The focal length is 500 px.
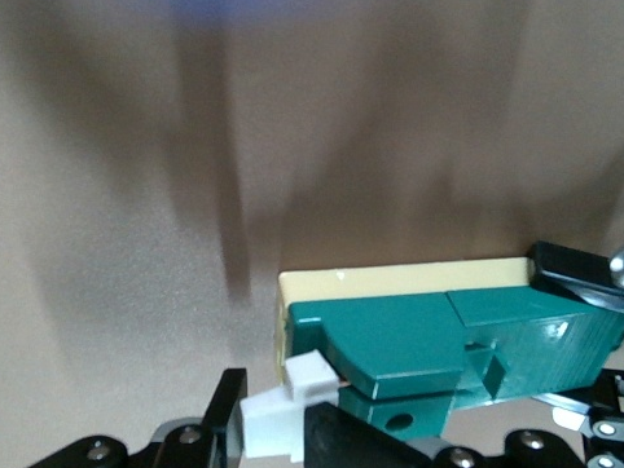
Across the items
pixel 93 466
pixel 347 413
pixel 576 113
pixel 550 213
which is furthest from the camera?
pixel 550 213

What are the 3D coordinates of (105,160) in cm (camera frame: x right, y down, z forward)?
(-5.6, -2.0, 13.5)

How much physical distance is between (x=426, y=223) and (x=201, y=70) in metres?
0.087

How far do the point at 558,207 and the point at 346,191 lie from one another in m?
0.079

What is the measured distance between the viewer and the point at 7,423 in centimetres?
18.1

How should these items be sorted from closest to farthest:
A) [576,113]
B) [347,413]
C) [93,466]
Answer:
[93,466]
[347,413]
[576,113]

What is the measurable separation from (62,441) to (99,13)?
0.157m

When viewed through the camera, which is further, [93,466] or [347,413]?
[347,413]

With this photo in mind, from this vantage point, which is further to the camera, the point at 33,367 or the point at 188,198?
the point at 33,367

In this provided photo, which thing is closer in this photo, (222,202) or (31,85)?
(31,85)

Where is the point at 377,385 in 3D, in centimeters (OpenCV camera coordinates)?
(1.8, 4.1, 13.7)

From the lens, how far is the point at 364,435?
12.0cm

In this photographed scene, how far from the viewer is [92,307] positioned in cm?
16.0

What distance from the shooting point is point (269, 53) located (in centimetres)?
12.8

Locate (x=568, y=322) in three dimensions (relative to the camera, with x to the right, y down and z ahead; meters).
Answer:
(0.084, 0.029, 0.164)

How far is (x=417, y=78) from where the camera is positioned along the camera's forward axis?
0.139 m

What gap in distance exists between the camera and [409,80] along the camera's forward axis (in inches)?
5.47

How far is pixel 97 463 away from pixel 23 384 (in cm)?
8.4

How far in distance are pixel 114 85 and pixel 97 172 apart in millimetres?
25

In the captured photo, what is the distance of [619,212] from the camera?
7.16 inches

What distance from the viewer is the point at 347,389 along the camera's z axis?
0.475 feet

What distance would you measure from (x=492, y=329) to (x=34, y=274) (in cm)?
14.1

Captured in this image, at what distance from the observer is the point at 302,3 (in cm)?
12.2
